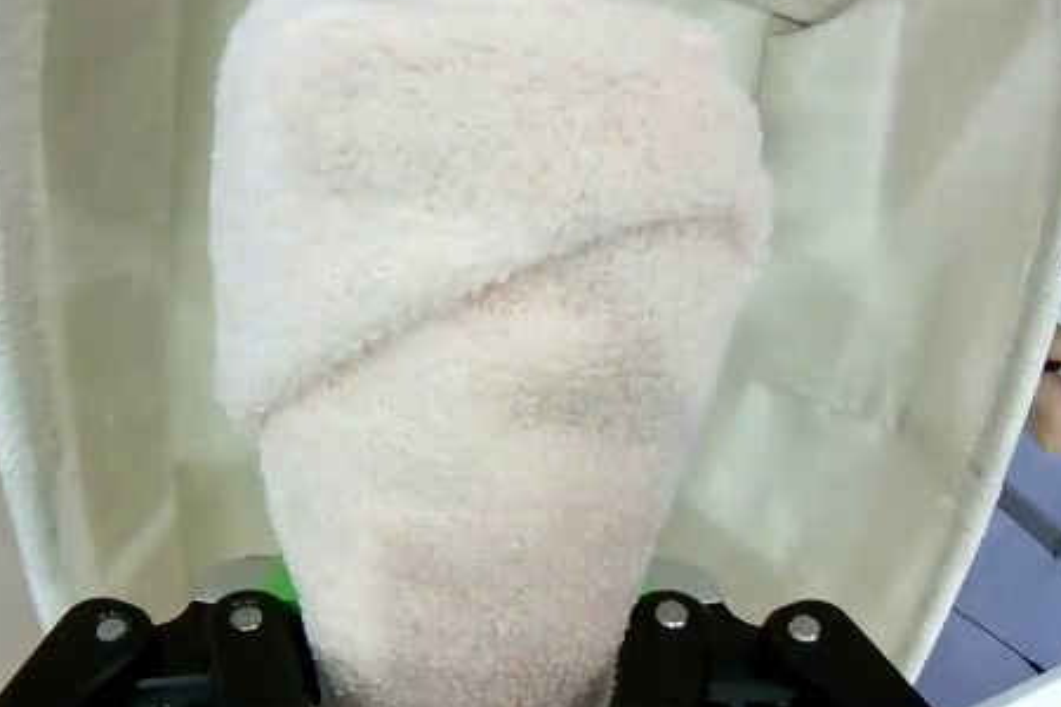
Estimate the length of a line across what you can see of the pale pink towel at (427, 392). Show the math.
Physical size ≈ 6.1 cm
Opposite edges: (218, 384), (706, 404)
Size in the image = √((706 - 218)² + (404 - 384)²) = 488 px
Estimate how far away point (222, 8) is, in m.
0.211
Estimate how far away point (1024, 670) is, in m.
1.943
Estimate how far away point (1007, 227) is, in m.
0.181
